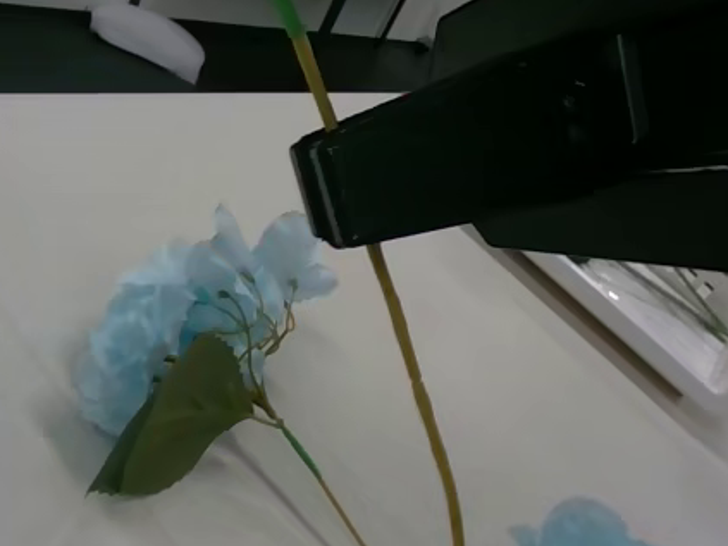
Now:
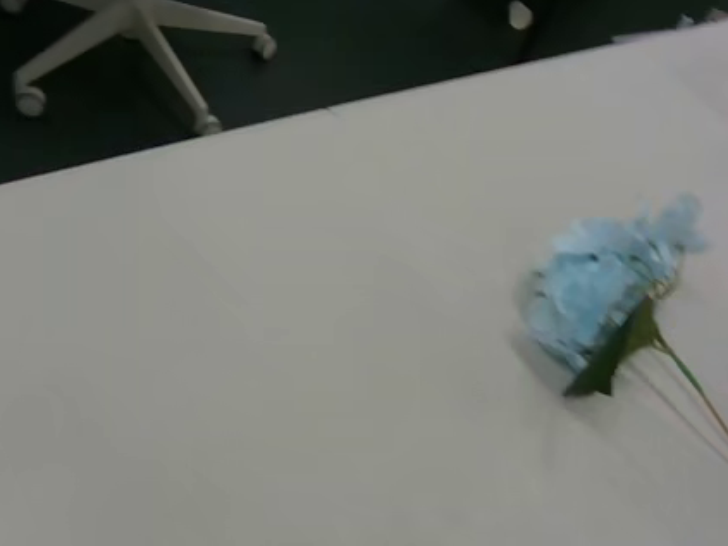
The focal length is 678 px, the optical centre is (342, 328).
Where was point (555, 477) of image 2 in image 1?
out of view
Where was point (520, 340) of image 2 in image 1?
[54, 412]
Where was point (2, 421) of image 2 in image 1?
out of view
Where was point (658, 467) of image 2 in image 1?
out of view
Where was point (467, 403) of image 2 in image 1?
out of view
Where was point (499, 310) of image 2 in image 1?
[32, 370]
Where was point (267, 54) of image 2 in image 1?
out of view
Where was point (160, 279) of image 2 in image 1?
out of view
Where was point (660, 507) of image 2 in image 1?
out of view
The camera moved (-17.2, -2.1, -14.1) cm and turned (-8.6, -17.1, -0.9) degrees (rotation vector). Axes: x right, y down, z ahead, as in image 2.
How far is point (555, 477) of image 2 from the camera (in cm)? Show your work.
In image 1: out of view, so can't triangulate
Depth ≈ 44.6 cm
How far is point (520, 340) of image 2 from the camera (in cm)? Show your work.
In image 1: (54, 412)
Lens distortion: small
With the camera's turn undone = (54, 412) rotated by (8.6, 17.1, 0.9) degrees = (273, 304)
Parallax in x = 273 − 520 = -247 px
Pixels from centre = 273 − 342 = -69 px
Depth = (focal length × move right − pixels from centre × move ahead) / parallax = (678 × (-17.2) − (-69) × (-14.1)) / (-247) = (-11661.6 − 972.9) / (-247) = -12634.5 / (-247) = 51.2 cm
